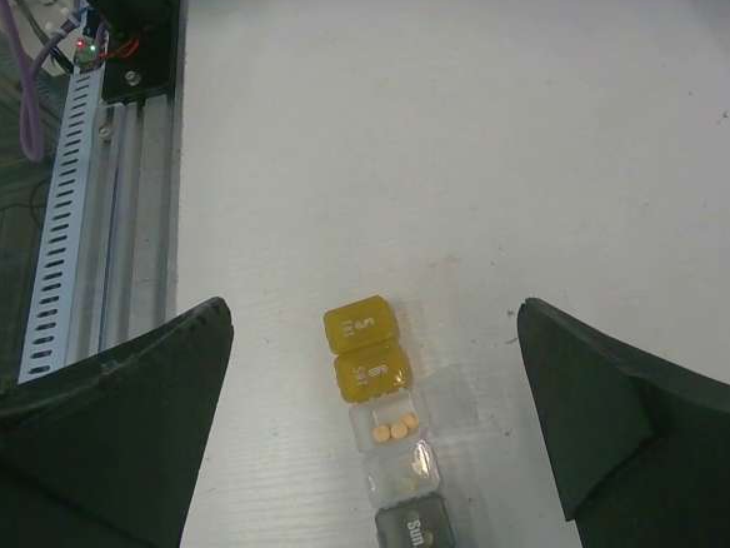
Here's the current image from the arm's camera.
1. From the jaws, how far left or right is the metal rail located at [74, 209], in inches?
10.3 in to the left
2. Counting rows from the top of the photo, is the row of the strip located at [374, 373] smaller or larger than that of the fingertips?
larger
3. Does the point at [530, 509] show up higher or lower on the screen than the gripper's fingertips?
lower
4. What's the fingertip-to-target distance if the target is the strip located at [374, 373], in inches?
5.8 in
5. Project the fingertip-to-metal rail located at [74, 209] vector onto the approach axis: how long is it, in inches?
8.2 in
